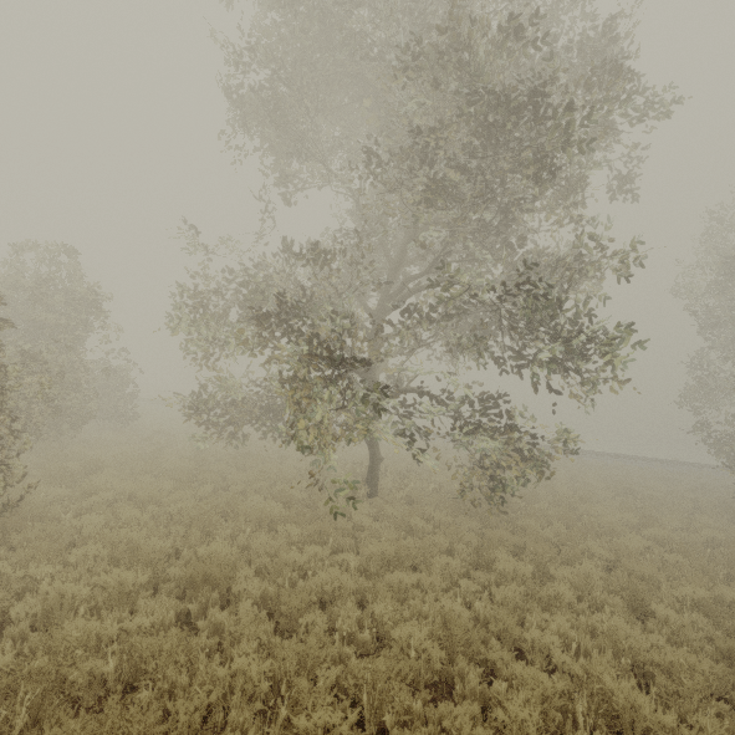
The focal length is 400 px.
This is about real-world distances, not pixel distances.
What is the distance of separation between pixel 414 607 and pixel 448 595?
2.63ft

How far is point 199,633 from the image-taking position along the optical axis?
548 centimetres

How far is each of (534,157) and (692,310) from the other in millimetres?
15267

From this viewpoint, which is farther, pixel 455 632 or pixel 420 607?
pixel 420 607

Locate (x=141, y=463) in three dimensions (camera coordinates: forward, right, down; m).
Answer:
(13.27, -7.62, 3.23)

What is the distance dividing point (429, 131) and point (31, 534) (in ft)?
32.6

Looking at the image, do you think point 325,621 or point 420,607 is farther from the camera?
point 420,607

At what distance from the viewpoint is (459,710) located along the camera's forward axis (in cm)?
414

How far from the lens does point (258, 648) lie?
5.32 metres

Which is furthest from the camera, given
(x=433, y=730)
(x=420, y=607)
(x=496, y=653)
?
(x=420, y=607)

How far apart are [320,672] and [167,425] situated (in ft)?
70.1

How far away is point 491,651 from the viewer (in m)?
5.38

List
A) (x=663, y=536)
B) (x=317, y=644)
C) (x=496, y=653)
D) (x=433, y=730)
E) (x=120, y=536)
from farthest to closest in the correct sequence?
(x=663, y=536)
(x=120, y=536)
(x=496, y=653)
(x=317, y=644)
(x=433, y=730)

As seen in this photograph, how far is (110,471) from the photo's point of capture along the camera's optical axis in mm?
11094

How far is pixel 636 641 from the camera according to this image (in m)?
6.13

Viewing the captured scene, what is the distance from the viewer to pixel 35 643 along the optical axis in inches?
166

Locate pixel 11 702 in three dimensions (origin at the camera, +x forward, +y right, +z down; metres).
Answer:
(3.56, -3.23, 3.04)

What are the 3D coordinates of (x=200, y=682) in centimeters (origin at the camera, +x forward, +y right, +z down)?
(425, -180, 340)

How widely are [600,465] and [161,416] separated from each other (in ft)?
95.6

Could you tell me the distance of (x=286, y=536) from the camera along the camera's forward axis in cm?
848

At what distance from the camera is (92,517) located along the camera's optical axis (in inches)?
307

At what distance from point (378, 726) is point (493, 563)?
460cm

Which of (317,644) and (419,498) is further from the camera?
(419,498)
